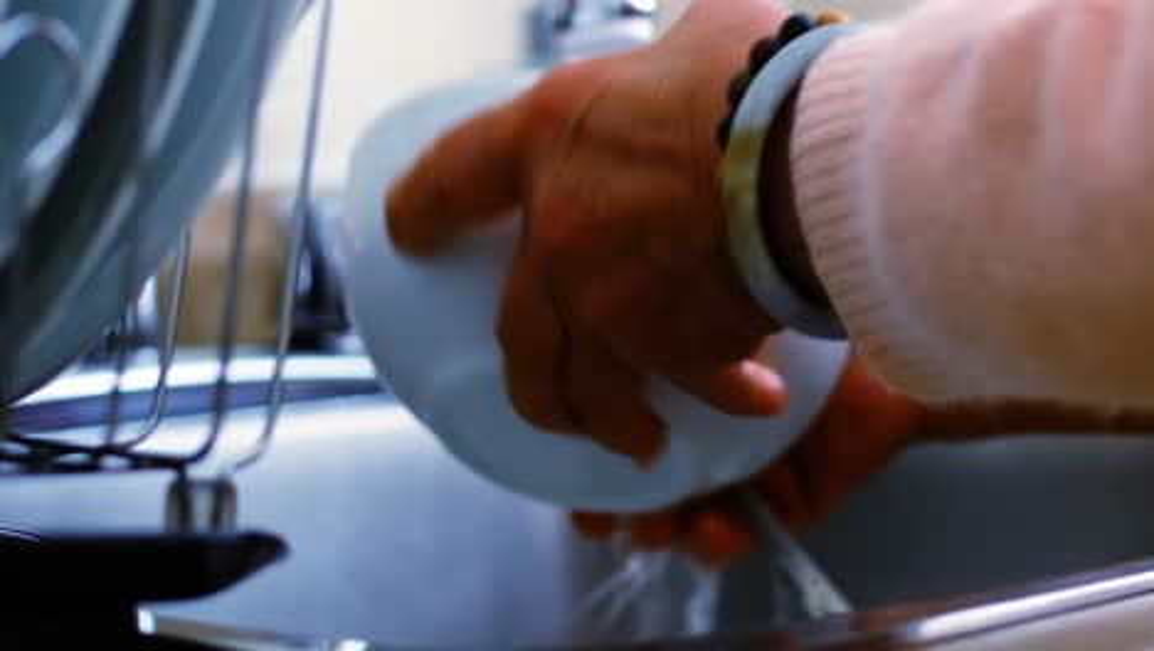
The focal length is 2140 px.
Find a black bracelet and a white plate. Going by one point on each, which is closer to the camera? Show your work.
Black bracelet: at (763, 57), depth ≈ 57.2 cm
White plate: at (467, 351), depth ≈ 65.9 cm
Depths: 57.2 < 65.9
Closer to the camera: black bracelet
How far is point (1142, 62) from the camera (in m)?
0.48
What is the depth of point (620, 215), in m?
0.60
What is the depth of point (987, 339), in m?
0.52
